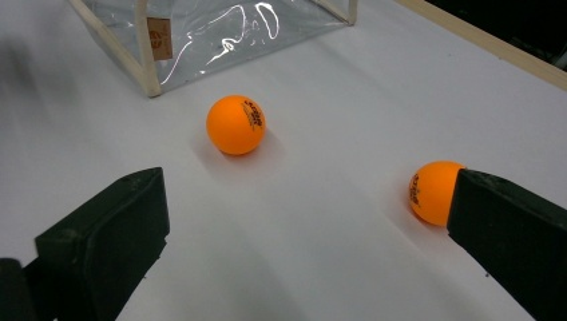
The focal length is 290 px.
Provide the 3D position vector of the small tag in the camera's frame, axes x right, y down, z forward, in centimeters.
[-9.5, -10.3, 22.0]
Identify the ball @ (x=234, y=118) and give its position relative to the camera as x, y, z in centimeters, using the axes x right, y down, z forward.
[-3.0, -2.6, 18.3]
